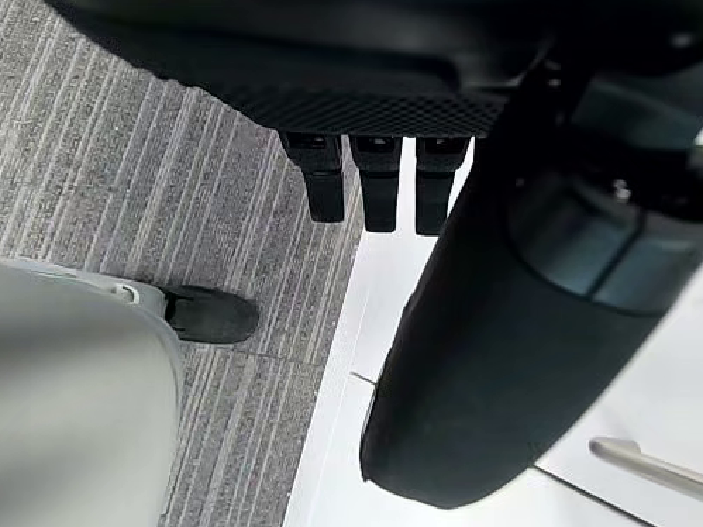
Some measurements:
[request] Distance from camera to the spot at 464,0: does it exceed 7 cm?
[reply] Nope.
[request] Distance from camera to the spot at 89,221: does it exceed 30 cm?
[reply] Yep.
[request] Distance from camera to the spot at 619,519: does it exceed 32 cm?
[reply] Nope.
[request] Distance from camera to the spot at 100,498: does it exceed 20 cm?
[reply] Nope.
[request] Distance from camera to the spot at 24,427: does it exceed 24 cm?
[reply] Nope.
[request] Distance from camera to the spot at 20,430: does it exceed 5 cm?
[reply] Yep.
